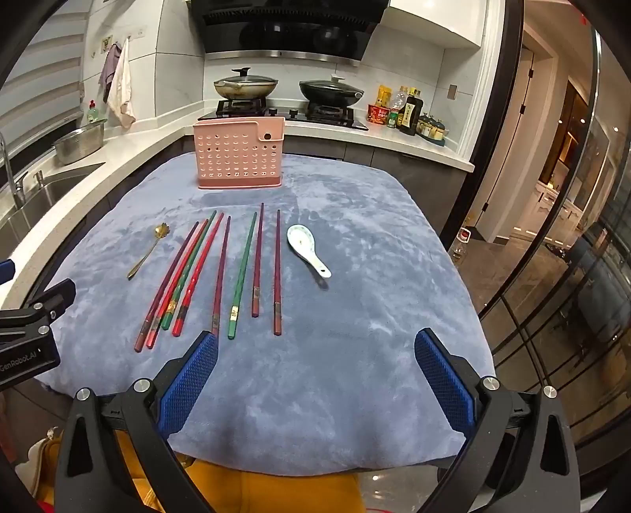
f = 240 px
What distance separates the spot at column 260, row 243 from the camera? Tell me briefly.
Somewhere near 34.8 centimeters.
Does the spot at column 254, row 359 or the spot at column 269, row 277 sit farther from the camera? Tell me briefly.
The spot at column 269, row 277 is more distant.
Find how much deeper the spot at column 210, row 166 is than the spot at column 293, row 410 in this image. Tell me briefly.
The spot at column 210, row 166 is farther by 25.3 centimeters.
how far away is the spot at column 402, row 248 from the camera in this shot
Tell me briefly.
37.7 centimeters.
